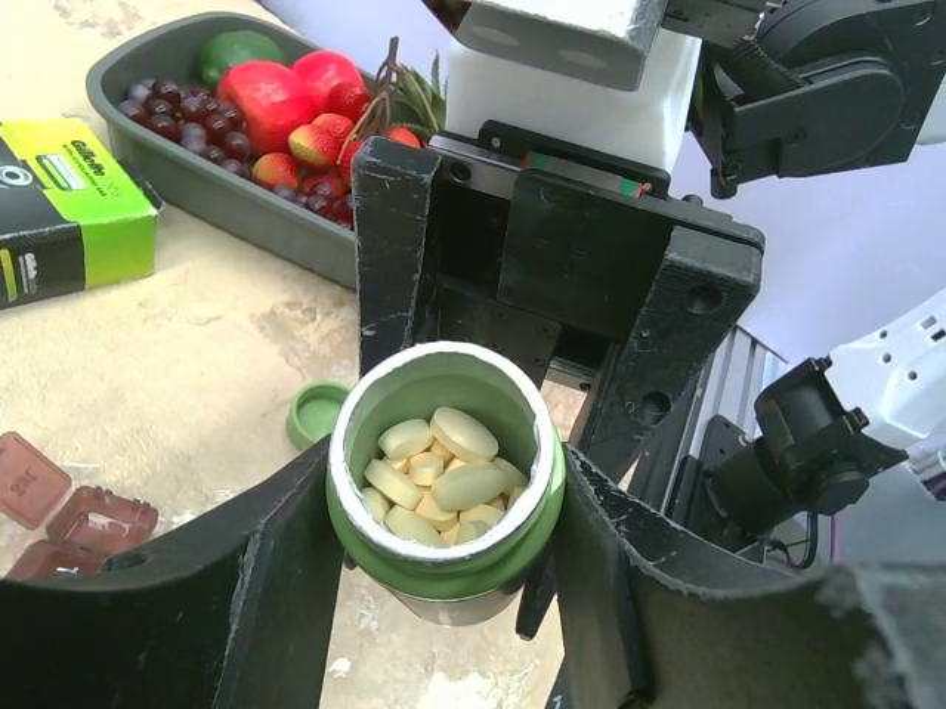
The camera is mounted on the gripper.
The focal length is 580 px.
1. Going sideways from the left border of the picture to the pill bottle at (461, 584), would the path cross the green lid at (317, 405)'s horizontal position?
yes
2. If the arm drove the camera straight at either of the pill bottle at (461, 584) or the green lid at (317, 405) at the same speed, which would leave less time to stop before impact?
the pill bottle
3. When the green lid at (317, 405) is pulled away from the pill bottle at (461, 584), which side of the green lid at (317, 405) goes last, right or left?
right
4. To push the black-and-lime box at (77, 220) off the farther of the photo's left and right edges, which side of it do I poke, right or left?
left
